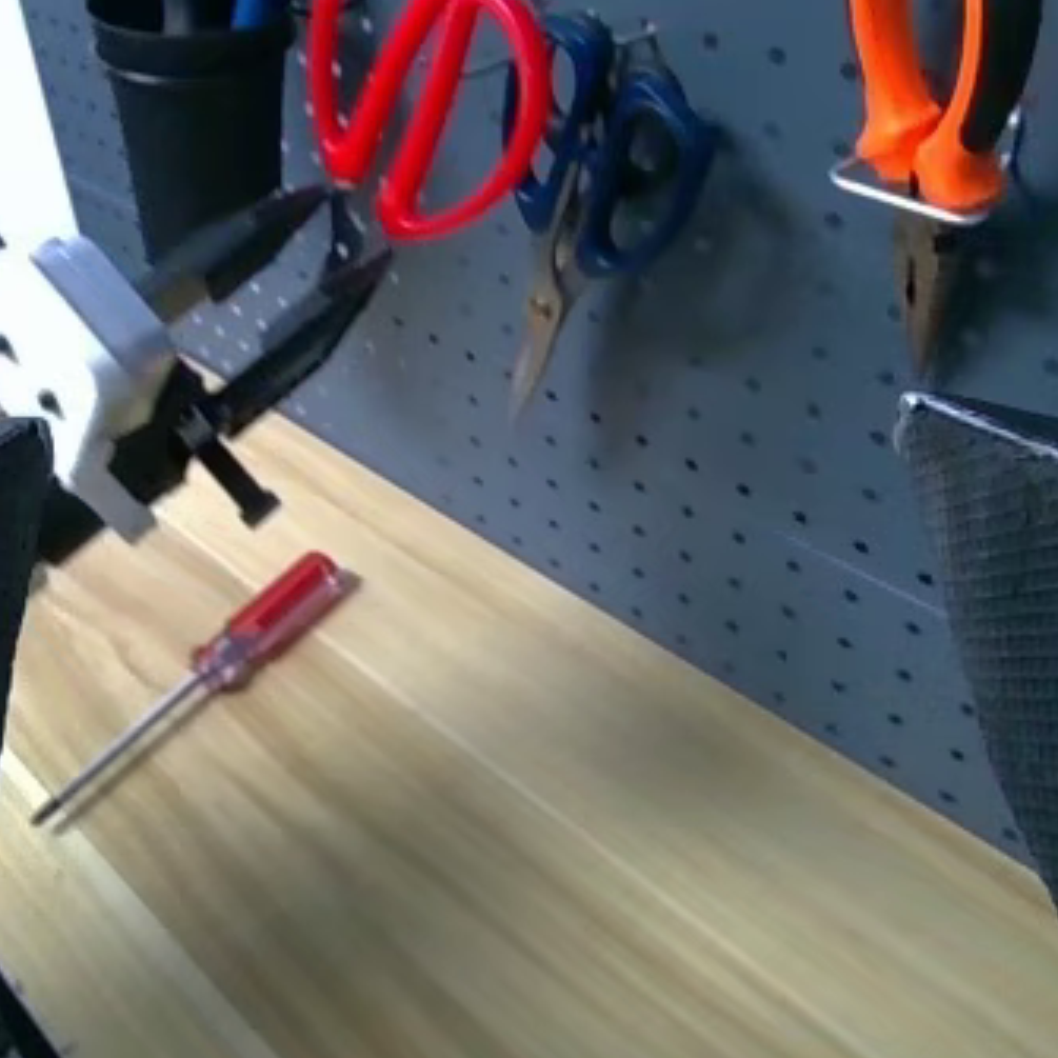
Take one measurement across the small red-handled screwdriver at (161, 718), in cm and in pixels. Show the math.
True size ≈ 17.3 cm
Edges: (49, 817), (336, 565)
Size in the image = √((336 - 49)² + (817 - 565)²) = 382 px
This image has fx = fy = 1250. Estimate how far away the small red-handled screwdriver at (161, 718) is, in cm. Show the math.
Distance from the camera = focal length × true size / size in the image = 1250 × 17.3 / 382 = 56.6 cm
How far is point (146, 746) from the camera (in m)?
0.545
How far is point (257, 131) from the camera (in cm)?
48.7
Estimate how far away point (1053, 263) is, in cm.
33.7
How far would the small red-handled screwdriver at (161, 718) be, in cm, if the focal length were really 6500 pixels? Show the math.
Distance from the camera = focal length × true size / size in the image = 6500 × 17.3 / 382 = 294.4 cm
